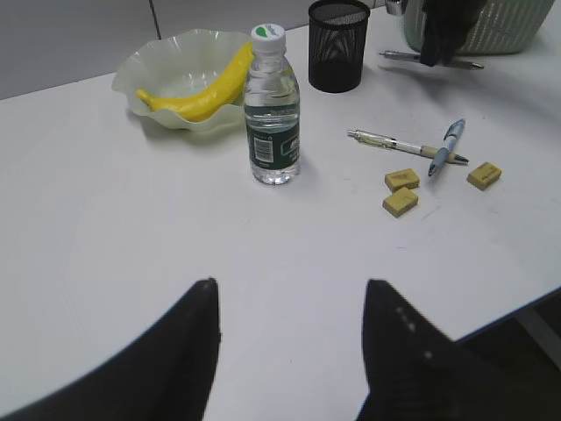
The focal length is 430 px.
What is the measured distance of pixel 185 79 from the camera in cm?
64.4

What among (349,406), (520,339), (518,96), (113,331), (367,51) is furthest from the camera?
(520,339)

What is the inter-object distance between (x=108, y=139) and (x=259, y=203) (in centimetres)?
23.0

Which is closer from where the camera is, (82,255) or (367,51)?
(82,255)

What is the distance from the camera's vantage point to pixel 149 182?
50.1 centimetres

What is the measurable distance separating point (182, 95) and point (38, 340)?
378mm

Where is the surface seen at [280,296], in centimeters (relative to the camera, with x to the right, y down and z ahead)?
(0.0, 9.2, 39.4)

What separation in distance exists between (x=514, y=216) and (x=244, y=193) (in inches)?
11.25

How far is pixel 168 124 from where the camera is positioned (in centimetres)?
54.7

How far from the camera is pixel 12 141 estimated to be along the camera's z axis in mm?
561

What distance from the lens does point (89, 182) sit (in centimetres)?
50.4

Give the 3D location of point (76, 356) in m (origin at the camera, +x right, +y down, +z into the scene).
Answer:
(-0.170, 0.134, 0.361)

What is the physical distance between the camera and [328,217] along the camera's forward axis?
17.98 inches

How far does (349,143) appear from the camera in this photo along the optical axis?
538 mm

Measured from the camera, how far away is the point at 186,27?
0.677 metres

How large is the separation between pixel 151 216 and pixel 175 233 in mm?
39

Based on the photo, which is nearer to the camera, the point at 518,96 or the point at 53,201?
the point at 53,201

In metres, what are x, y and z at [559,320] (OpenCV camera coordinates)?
(0.657, 0.296, 1.025)

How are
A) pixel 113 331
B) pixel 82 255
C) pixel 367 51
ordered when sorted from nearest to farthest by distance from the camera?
pixel 113 331 → pixel 82 255 → pixel 367 51

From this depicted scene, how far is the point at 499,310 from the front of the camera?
0.379 m

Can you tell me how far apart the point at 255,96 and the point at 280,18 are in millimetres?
378

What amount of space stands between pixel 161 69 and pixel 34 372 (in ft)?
1.395

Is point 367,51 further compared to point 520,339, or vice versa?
point 520,339
